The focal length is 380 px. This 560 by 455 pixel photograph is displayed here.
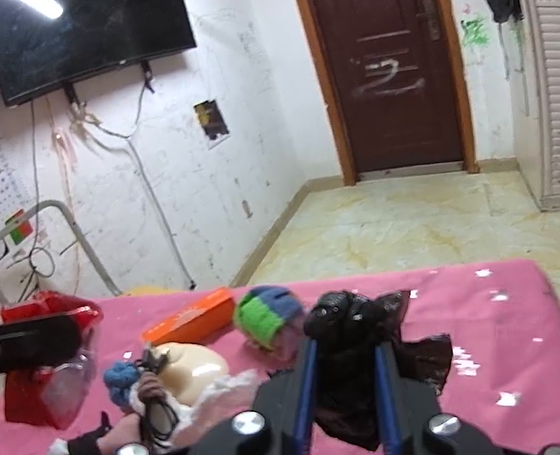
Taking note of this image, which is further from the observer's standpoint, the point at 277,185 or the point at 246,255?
the point at 277,185

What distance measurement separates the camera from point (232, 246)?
5.863 ft

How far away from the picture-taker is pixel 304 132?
246.8 cm

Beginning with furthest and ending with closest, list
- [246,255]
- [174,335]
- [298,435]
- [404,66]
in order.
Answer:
[404,66]
[246,255]
[174,335]
[298,435]

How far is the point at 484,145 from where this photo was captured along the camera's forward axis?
2.073 metres

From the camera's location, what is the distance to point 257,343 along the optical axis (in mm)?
278

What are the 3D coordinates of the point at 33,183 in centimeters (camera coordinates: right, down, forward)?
(-71.3, -14.2, 90.3)

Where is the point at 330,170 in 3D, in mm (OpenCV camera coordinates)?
(339, -394, 2554)

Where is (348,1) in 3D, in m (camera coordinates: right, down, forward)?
(0.357, -1.405, 1.992)

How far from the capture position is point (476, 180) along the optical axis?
2033 mm

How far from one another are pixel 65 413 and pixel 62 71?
1118mm

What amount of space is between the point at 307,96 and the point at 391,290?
223.9 cm

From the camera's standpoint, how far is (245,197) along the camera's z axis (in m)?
1.939

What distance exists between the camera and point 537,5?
1.103 metres

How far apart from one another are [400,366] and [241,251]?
175.7 centimetres

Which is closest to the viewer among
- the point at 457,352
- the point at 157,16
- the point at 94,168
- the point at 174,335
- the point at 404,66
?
the point at 457,352

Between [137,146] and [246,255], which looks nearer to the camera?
[137,146]

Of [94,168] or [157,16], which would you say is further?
[157,16]

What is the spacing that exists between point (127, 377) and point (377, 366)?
0.212 metres

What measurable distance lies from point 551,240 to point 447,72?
120.9cm

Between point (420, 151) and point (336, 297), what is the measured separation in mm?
2405

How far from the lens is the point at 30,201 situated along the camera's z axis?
35.20 inches

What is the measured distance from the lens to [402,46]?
6.627 ft
